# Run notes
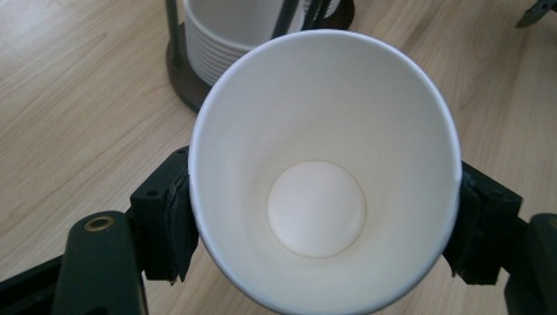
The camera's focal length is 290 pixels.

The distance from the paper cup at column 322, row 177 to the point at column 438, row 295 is 14.9 cm.
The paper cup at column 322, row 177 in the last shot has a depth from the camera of 12.0 cm.
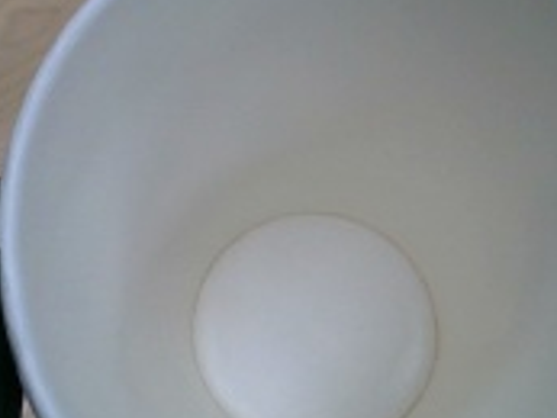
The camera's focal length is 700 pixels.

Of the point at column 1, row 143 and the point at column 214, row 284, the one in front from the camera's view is the point at column 214, row 284.
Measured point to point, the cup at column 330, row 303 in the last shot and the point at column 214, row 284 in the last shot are 2.1 cm apart.
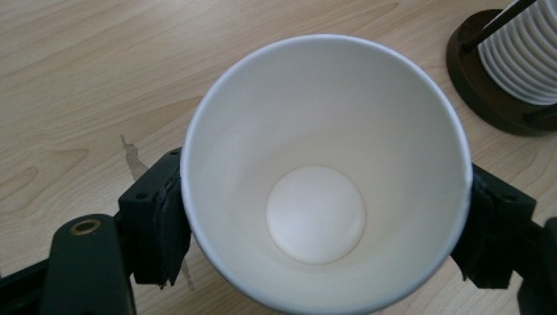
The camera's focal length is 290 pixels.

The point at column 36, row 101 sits 16.0 cm from the camera.
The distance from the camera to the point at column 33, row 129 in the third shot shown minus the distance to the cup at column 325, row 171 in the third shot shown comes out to 3.2 cm.
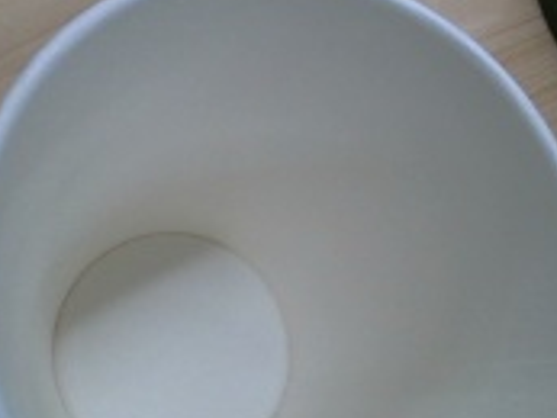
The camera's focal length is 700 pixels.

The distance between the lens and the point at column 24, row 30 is 16.9 cm.
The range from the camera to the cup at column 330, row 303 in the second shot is 12.4 cm.
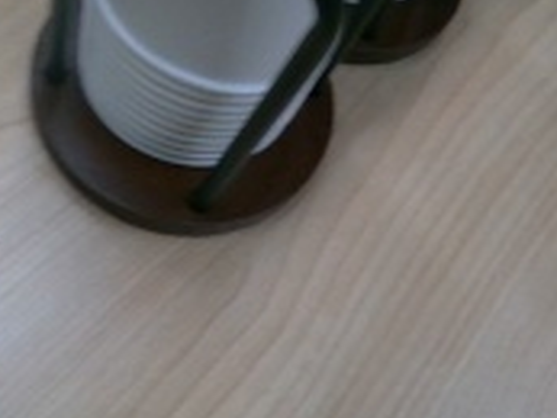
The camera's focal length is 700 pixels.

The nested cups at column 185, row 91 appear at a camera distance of 18.9 cm.
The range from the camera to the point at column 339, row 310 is 23.8 cm.
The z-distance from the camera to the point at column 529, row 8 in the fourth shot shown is 22.5 cm.
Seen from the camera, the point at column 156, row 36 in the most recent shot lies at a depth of 17.9 cm.
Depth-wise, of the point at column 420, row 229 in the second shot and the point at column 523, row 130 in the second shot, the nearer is the point at column 523, row 130 in the second shot.
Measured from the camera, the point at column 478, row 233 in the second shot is 10.3 cm away.
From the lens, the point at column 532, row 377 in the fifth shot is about 25.1 cm away.
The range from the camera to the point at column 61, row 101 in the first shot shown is 19.0 cm.
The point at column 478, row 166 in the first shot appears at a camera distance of 24.9 cm.
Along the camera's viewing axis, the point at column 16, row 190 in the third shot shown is 14.4 cm out.
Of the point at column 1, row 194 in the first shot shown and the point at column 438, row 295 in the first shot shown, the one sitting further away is the point at column 438, row 295 in the first shot shown.
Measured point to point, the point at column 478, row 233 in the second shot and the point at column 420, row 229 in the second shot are 1.5 cm apart.
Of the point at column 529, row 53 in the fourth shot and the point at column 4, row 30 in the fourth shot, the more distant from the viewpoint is the point at column 529, row 53 in the fourth shot.
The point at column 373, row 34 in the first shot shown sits 28.2 cm from the camera.
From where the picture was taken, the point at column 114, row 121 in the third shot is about 16.3 cm away.
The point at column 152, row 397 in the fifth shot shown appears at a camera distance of 20.8 cm.
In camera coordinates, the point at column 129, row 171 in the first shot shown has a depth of 18.3 cm.
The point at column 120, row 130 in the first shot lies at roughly 19.2 cm from the camera.
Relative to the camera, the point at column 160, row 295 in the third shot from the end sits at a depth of 13.9 cm.
